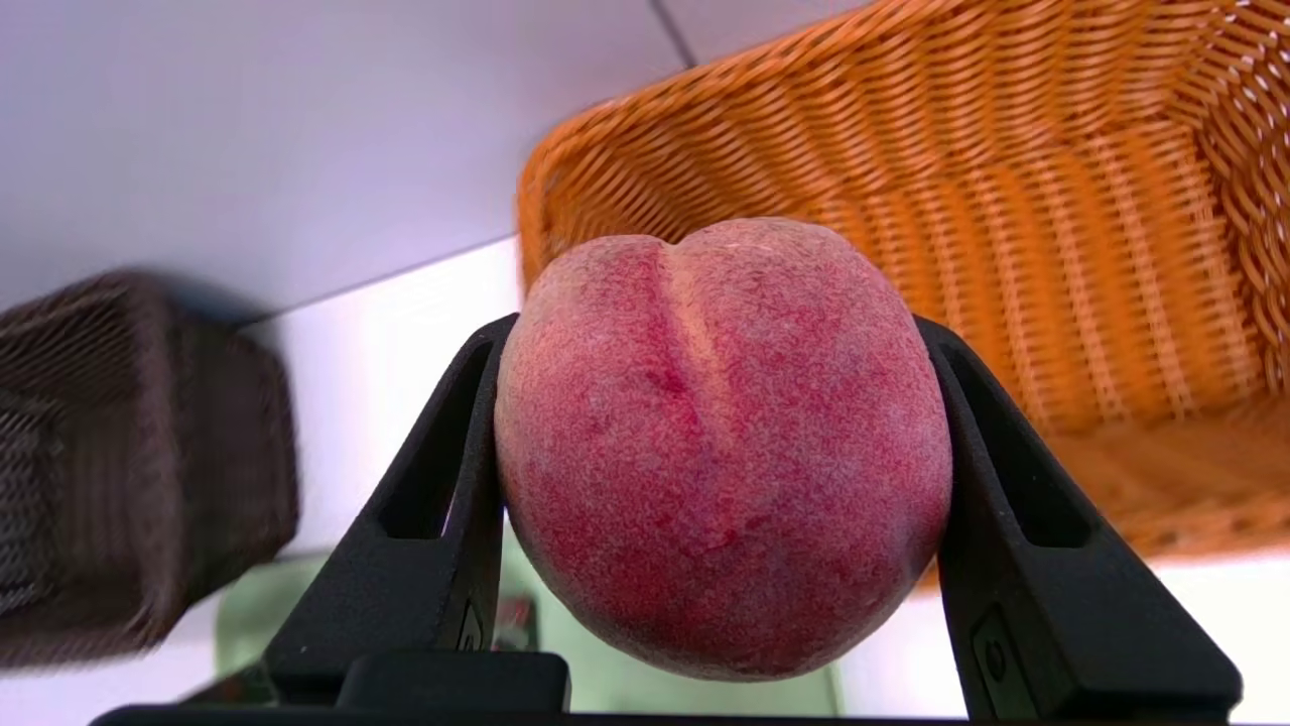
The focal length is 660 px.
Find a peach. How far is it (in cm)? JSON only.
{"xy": [723, 432], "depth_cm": 7.9}
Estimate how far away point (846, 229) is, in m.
0.30
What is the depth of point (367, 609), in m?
0.07
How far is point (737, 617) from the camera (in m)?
0.08
